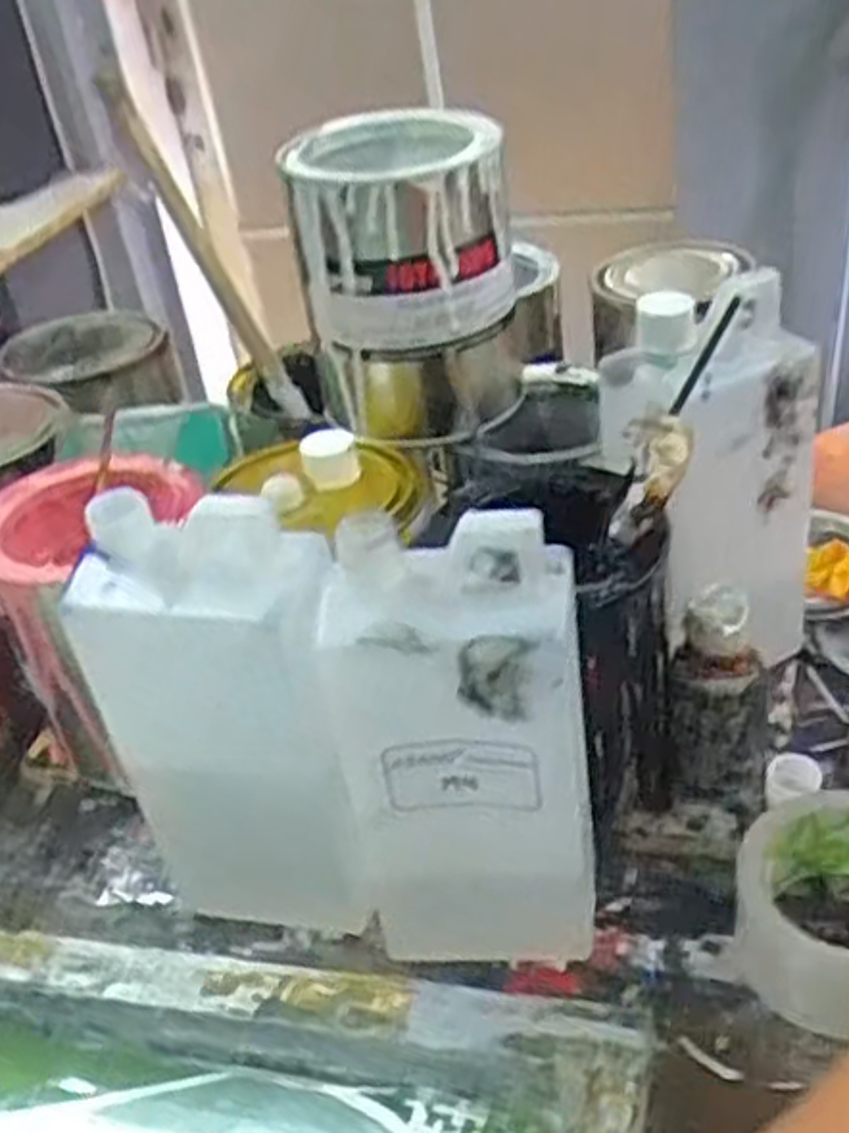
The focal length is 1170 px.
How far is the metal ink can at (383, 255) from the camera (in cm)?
61.6
